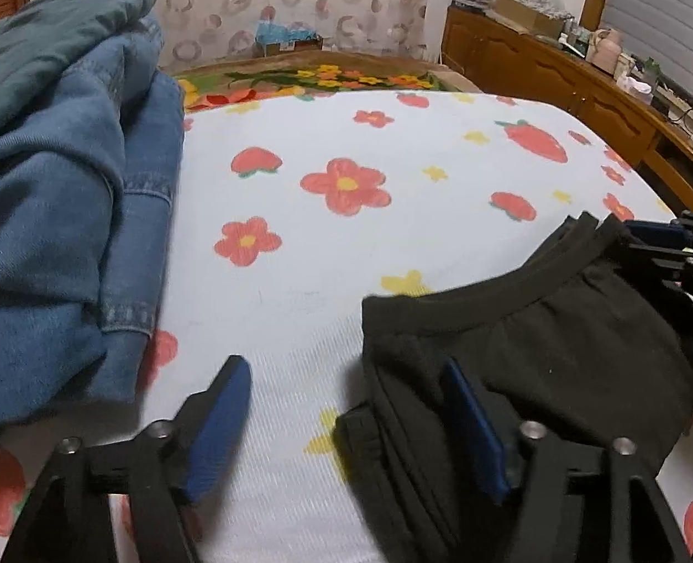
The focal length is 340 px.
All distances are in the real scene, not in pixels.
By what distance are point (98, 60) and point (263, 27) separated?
5.793ft

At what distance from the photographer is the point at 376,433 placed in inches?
4.18

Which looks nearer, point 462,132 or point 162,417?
point 162,417

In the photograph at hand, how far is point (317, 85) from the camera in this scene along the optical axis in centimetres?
92.2

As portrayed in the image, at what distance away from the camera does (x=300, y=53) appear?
1.076 metres

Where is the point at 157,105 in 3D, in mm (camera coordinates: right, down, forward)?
(-120, -112, 172)

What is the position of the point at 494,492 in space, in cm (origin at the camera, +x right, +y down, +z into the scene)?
(3.3, 4.7, 6.0)

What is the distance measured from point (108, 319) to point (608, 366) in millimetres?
212

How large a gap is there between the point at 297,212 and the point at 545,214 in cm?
16.4

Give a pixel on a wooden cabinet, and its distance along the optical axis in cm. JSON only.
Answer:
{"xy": [576, 89], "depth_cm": 98.5}

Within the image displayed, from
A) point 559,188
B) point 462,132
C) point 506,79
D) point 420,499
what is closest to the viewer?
point 420,499

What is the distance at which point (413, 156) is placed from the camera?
22.5 cm

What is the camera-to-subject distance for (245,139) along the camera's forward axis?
0.225 metres

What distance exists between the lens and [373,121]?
0.253 m

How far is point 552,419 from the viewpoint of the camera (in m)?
0.108

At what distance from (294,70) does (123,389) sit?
1159mm

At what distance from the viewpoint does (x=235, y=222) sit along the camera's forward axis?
0.174m

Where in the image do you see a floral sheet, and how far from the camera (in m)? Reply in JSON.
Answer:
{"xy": [355, 249], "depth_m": 0.168}

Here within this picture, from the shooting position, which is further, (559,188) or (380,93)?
(380,93)
